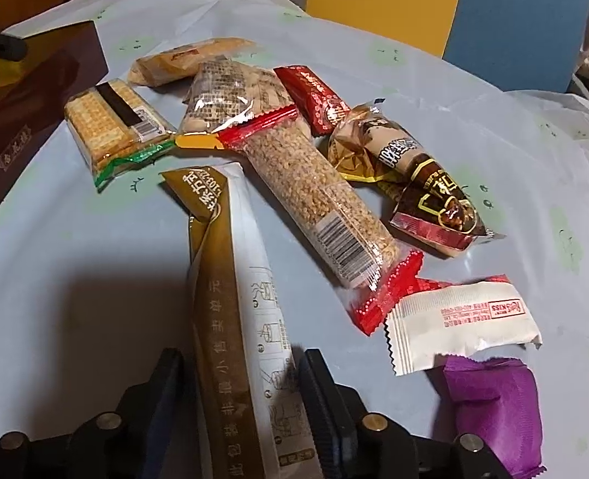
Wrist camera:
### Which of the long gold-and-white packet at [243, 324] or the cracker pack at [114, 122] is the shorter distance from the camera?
the long gold-and-white packet

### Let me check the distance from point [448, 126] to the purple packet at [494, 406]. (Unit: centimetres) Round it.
roughly 22 cm

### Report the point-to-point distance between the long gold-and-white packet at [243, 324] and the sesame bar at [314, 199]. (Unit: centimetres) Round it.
roughly 6 cm

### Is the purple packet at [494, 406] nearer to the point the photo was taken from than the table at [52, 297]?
yes

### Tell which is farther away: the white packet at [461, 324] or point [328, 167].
point [328, 167]

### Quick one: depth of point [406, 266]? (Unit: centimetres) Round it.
roughly 15 cm

